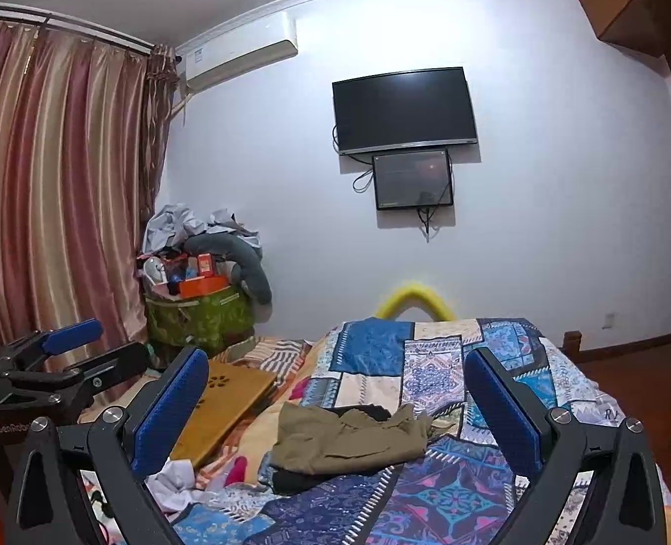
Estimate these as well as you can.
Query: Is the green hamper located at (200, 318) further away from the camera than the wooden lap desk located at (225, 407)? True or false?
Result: True
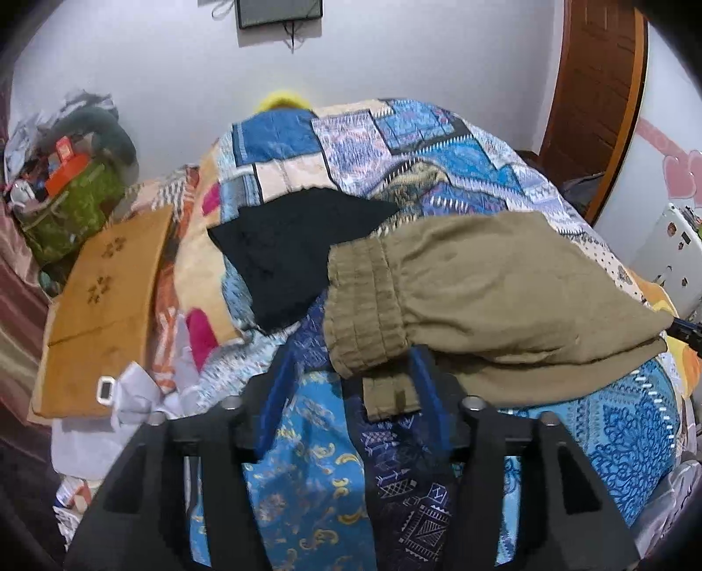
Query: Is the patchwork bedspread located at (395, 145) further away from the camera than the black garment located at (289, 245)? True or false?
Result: True
